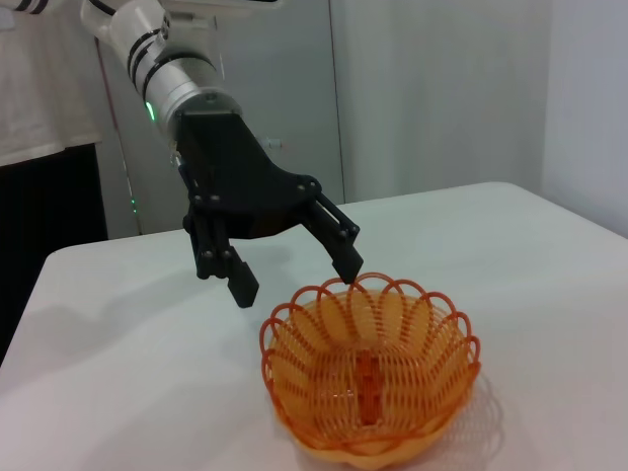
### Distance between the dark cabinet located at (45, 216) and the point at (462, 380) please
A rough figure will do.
Close to 101 cm.

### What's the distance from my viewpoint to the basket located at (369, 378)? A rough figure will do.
Close to 43 cm.

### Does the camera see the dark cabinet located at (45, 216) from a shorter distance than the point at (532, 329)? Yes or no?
no

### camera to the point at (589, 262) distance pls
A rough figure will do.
Estimated at 60 cm.

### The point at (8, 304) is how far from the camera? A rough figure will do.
Maybe 115 cm.

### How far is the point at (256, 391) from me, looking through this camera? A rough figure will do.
Around 44 cm.

